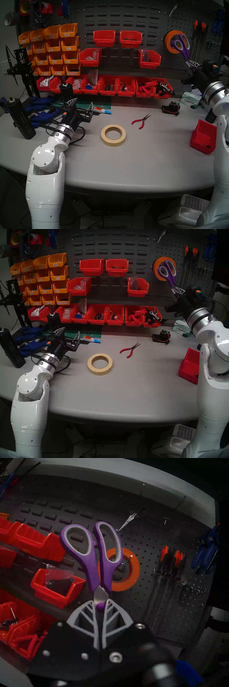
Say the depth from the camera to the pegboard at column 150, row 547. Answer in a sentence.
That's 42.7 centimetres.
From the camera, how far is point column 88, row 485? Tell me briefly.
About 42.6 centimetres.
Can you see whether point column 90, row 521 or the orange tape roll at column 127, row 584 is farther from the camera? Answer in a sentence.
That would be point column 90, row 521.
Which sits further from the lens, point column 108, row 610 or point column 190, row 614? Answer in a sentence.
Point column 190, row 614 lies farther out.
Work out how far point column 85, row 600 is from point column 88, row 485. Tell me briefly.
Roughly 47.5 centimetres.
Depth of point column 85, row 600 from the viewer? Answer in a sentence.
I'd estimate 40.1 centimetres.
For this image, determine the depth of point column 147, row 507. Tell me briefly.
Around 43.7 centimetres.
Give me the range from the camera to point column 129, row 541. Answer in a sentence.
It's roughly 42.4 centimetres from the lens.
